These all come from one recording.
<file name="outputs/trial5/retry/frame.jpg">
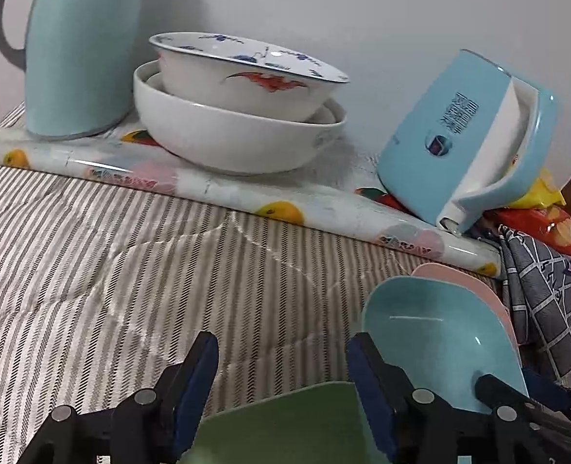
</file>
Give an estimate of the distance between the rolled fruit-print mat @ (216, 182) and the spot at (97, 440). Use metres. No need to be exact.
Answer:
It comes to 0.19 metres.
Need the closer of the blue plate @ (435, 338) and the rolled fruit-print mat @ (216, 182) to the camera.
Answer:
The blue plate is closer to the camera.
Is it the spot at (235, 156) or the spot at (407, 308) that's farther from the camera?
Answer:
I'd go with the spot at (235, 156).
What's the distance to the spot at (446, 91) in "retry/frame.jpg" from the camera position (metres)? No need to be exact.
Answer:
It's about 0.25 metres away.
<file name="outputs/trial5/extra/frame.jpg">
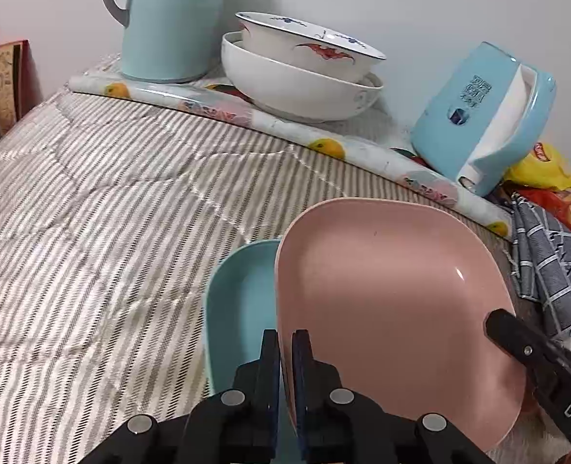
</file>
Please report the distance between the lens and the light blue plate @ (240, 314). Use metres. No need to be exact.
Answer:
I'd say 0.16 metres.
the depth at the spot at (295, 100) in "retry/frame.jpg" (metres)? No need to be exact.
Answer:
About 0.20 metres.
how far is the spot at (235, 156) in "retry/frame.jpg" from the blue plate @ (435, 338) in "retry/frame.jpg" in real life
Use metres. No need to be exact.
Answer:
The distance is about 0.18 metres.
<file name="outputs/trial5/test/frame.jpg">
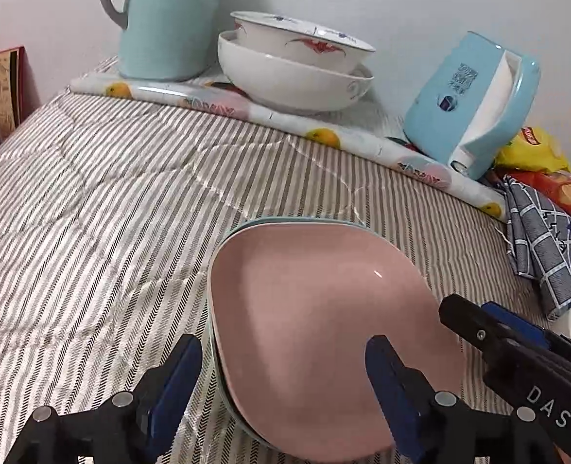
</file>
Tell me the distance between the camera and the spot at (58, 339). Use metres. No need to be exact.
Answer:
The depth is 0.14 metres.
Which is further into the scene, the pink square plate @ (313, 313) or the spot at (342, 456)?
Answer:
The pink square plate @ (313, 313), I'd say.
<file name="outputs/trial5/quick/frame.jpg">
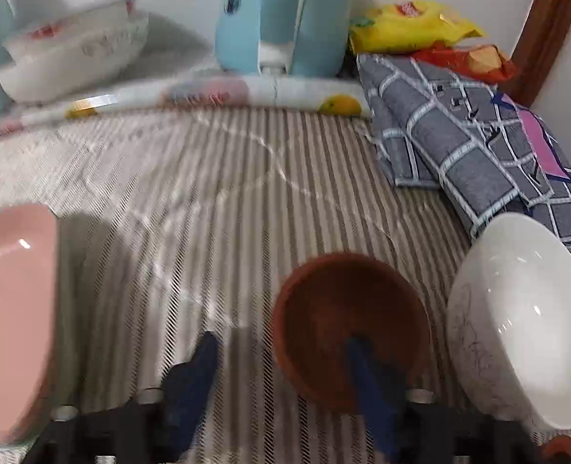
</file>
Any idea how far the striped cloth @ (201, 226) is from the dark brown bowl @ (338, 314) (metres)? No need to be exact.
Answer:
Close to 0.09 metres.
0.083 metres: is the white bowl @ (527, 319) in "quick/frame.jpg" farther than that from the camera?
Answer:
Yep
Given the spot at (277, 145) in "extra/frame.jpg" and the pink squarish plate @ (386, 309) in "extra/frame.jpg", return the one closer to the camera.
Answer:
The pink squarish plate @ (386, 309) in "extra/frame.jpg" is in front.
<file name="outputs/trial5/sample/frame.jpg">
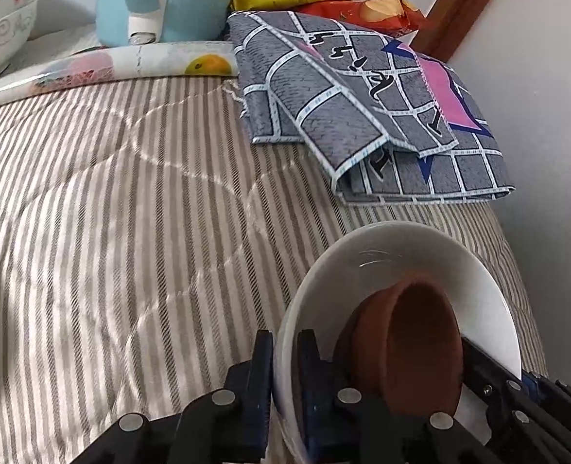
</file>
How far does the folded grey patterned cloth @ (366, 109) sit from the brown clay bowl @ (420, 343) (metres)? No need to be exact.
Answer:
That's roughly 0.12 metres.
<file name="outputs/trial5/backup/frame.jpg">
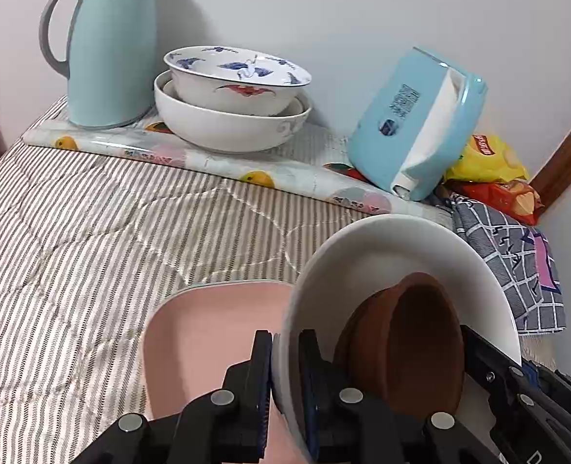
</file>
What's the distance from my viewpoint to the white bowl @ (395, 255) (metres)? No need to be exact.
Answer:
The depth is 0.13 metres.
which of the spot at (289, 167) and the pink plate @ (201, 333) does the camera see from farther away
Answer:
The spot at (289, 167) is the more distant one.
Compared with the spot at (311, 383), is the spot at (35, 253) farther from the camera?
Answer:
Yep
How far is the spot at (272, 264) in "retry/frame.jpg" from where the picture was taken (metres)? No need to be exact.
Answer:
I'd say 0.21 metres.
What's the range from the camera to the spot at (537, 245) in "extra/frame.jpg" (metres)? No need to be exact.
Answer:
Somewhere near 0.26 metres.
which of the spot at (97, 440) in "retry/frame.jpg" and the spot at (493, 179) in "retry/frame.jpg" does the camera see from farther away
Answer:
It would be the spot at (493, 179) in "retry/frame.jpg".
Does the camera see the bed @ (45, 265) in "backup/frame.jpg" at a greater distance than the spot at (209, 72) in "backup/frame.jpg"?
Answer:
Nope
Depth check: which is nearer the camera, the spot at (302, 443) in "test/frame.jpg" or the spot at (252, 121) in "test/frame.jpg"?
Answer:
The spot at (302, 443) in "test/frame.jpg".
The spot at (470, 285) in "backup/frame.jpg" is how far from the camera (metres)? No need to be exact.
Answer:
I'd say 0.13 metres.
